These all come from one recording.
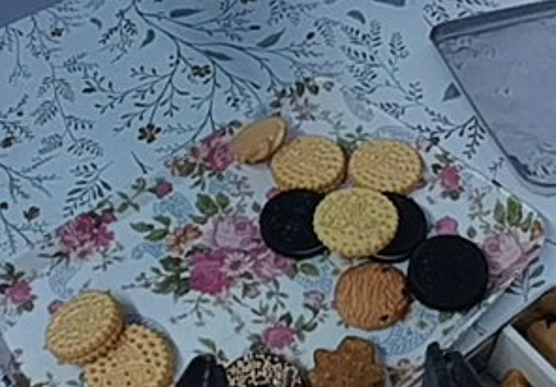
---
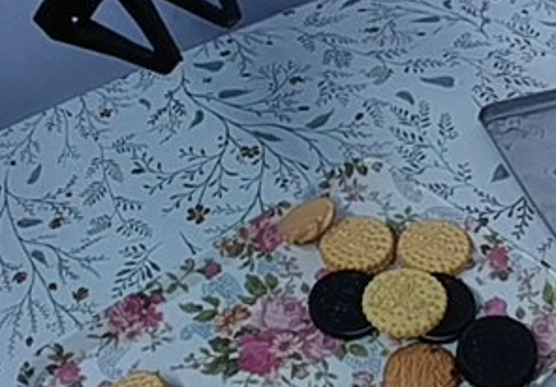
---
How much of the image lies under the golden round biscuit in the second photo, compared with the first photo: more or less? less
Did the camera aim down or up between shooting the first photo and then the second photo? up
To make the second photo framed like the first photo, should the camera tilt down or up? down
